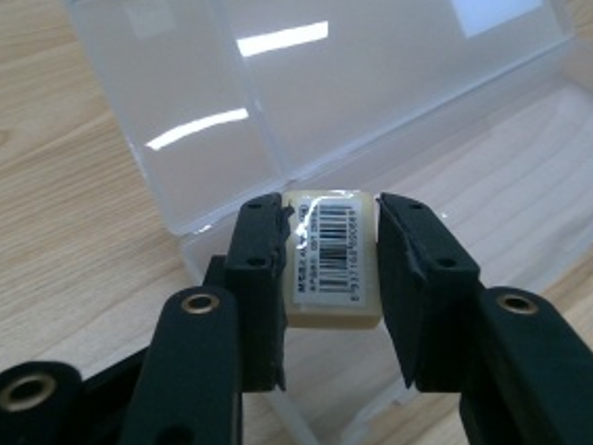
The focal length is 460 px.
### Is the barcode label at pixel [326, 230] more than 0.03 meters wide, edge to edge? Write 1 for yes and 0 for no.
0

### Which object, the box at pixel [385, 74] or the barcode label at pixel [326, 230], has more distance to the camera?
Between the barcode label at pixel [326, 230] and the box at pixel [385, 74], the one that lies farther from the camera is the box.

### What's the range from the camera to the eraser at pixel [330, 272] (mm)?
In this image, the depth of the eraser at pixel [330, 272] is roughly 97 millimeters.

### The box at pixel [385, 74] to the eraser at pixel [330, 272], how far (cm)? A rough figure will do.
A straight line from the box at pixel [385, 74] to the eraser at pixel [330, 272] would be 10 centimeters long.

